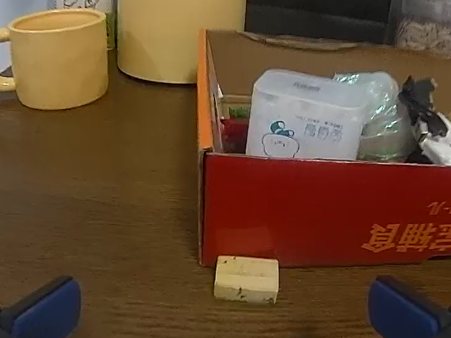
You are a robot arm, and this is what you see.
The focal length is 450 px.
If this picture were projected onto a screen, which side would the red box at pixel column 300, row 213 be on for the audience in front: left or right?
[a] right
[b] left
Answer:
[a]
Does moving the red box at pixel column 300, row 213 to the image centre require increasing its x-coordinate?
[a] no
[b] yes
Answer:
[a]
